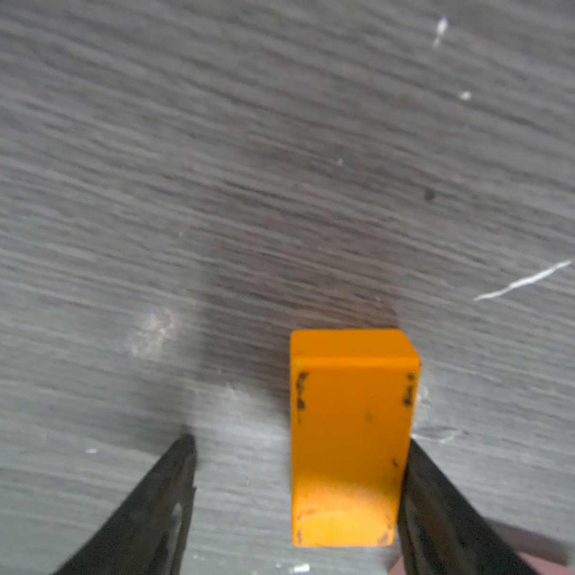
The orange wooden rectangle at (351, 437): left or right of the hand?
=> Looks like right.
